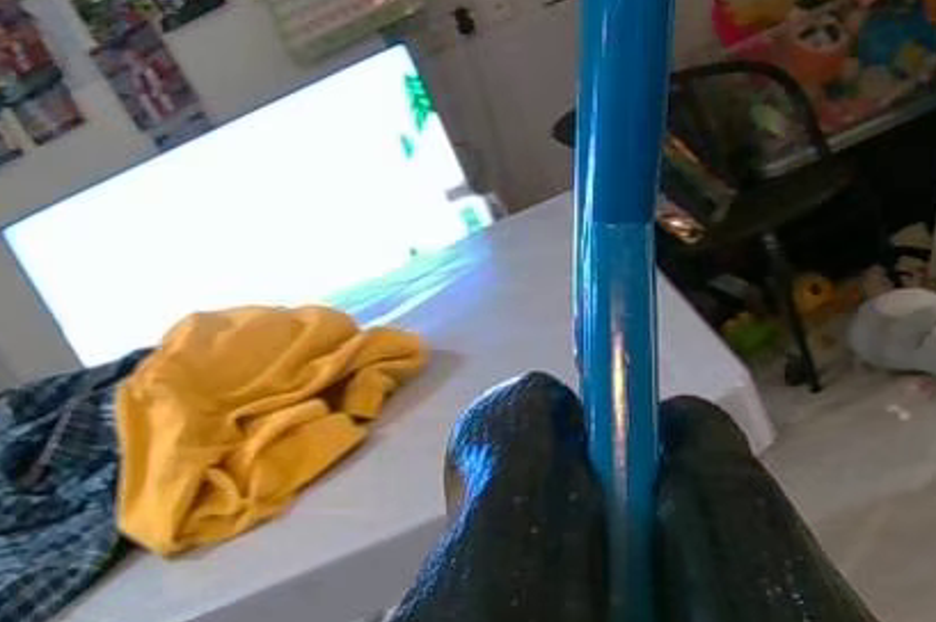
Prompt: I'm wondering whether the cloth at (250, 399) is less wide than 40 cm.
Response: yes

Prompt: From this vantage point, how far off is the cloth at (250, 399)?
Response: Depth: 625 mm.

